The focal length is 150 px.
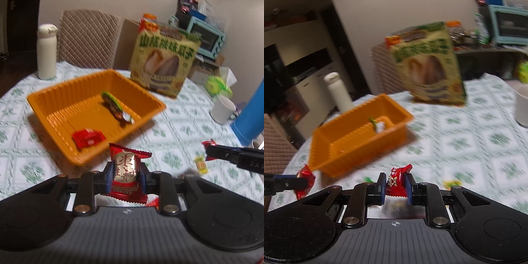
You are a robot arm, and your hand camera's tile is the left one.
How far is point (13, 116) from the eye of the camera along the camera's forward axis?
30.2 cm

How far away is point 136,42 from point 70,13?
2.486 feet

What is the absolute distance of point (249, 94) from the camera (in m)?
0.934

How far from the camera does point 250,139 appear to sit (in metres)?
0.460

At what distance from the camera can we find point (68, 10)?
0.713 metres

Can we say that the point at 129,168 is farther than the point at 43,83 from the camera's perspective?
No

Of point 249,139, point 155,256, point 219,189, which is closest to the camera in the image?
point 155,256

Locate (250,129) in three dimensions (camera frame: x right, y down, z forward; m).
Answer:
(0.456, -0.006, 0.445)

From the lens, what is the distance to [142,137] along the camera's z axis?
0.373 m

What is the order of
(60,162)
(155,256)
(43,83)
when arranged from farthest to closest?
(43,83) > (60,162) > (155,256)

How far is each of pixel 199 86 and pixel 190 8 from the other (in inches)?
35.79

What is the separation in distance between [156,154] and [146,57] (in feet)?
0.990

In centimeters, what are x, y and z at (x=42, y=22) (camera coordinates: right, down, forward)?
(-73.4, -90.2, 83.1)

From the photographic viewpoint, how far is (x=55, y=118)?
1.111 ft

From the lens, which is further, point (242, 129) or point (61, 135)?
point (242, 129)

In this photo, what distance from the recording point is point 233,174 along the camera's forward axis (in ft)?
1.202

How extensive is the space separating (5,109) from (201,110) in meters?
0.674

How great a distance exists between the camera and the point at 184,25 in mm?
964

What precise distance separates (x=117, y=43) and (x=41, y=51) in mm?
960

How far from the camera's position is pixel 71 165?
0.275 m

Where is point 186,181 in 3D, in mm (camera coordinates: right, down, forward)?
(35, 32, 90)

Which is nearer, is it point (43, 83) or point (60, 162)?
point (60, 162)

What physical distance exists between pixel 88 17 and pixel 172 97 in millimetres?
845
